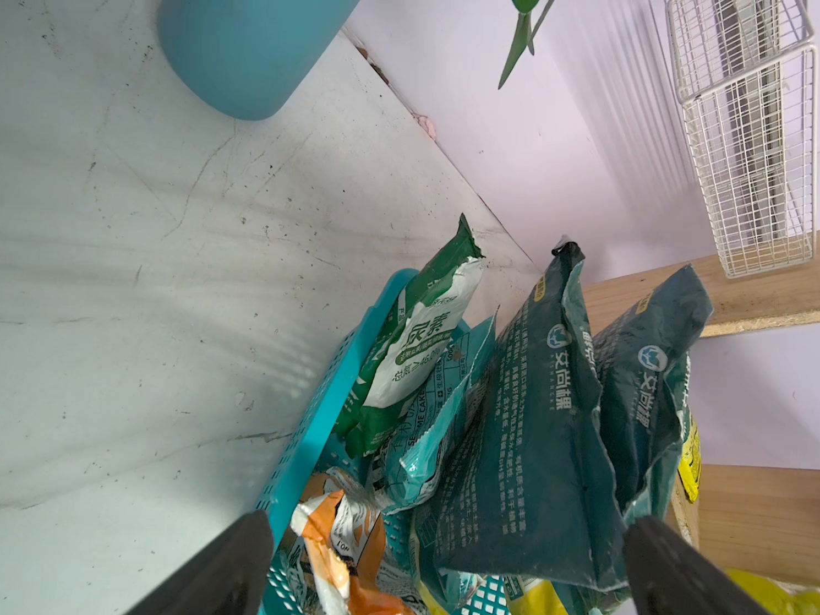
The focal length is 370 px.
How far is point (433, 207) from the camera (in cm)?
53.5
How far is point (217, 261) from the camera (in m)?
0.302
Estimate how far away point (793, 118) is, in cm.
44.5
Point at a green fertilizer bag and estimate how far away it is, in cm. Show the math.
Pixel: (369, 411)
Opposite edges: (346, 449), (472, 237)
Size in pixels = √((472 − 346)² + (449 − 237)²) = 247 px
Actual size ≈ 20.7 cm
Distance from the camera = focal length × actual size / size in pixels = 370 × 20.7 / 247 = 31.0 cm
